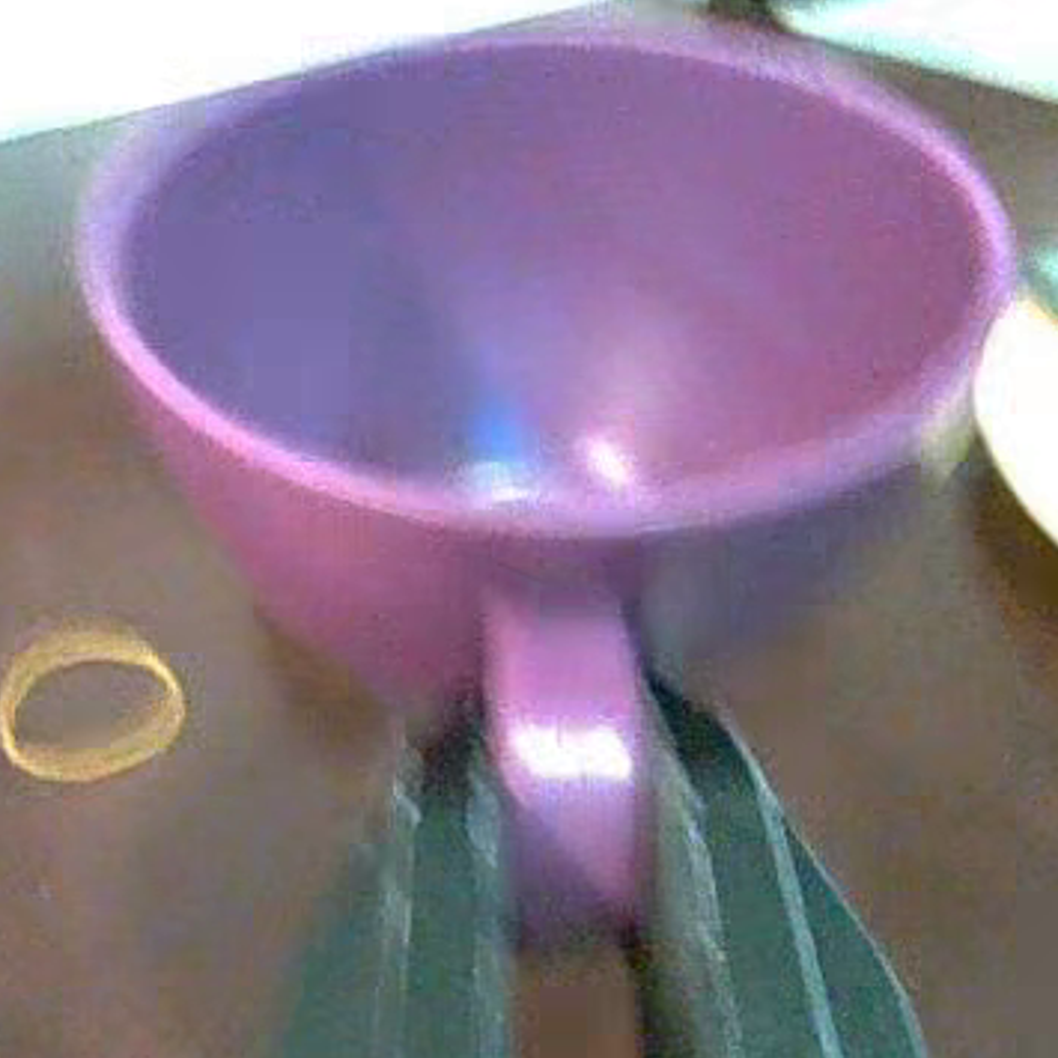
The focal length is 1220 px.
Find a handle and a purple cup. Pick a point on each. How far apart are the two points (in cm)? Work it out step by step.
Handle: at (567, 707), depth: about 9.3 cm
Purple cup: at (534, 347), depth: about 18.7 cm
Offset in the image plane: about 4.3 cm
Depth offset = 18.7 - 9.3 = 9.4 cm
Total distance = sqrt(offset in the image plane^2 + depth offset^2) = sqrt(4.3^2 + 9.4^2) = 10.3 cm
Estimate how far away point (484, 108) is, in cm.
17.0
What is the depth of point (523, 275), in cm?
18.3
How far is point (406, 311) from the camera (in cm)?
18.2
